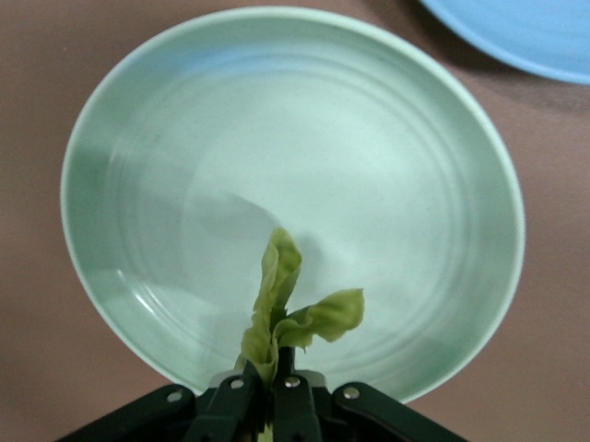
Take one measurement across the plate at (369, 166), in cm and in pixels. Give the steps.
Physical size ≈ 18.9 cm
Edge pixels: (60, 190), (524, 213)
Size in the image = √((524 - 60)² + (213 - 190)²) = 465 px
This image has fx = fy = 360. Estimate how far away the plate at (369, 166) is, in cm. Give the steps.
Distance = focal length · physical size / size in the image = 360 · 18.9 / 465 = 14.6 cm
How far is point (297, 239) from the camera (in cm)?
17.1
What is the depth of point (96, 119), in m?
0.141
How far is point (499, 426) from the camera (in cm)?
21.1
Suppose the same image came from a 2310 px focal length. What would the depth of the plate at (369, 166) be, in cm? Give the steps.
Distance = focal length · physical size / size in the image = 2310 · 18.9 / 465 = 93.9 cm
